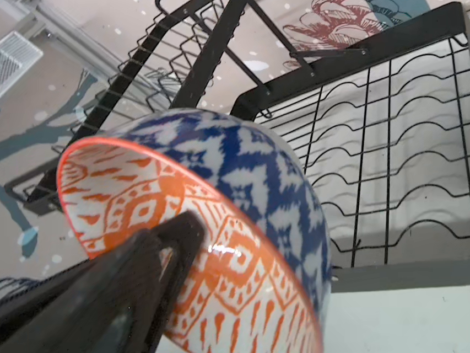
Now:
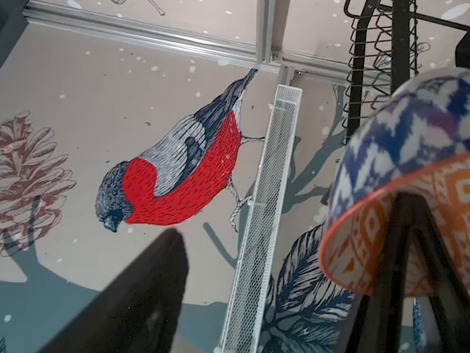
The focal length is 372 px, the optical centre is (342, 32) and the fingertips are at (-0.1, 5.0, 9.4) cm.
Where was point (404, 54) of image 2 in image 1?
[204, 77]
